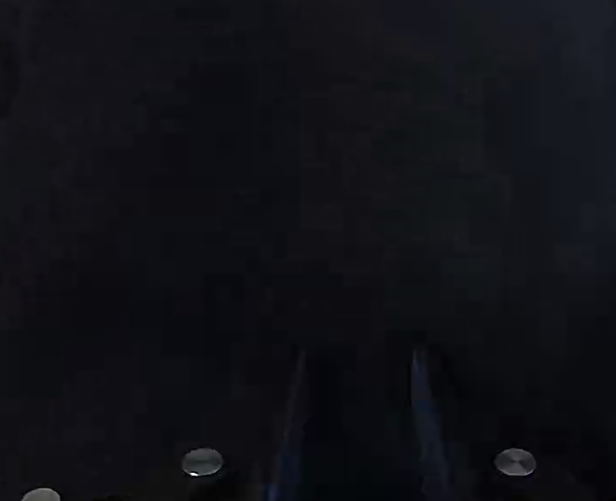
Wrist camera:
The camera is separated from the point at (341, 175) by 12 centimeters.
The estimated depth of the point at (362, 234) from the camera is 12 centimeters.
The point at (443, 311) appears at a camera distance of 11 centimeters.
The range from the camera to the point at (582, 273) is 10 centimeters.
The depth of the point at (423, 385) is 9 centimeters.
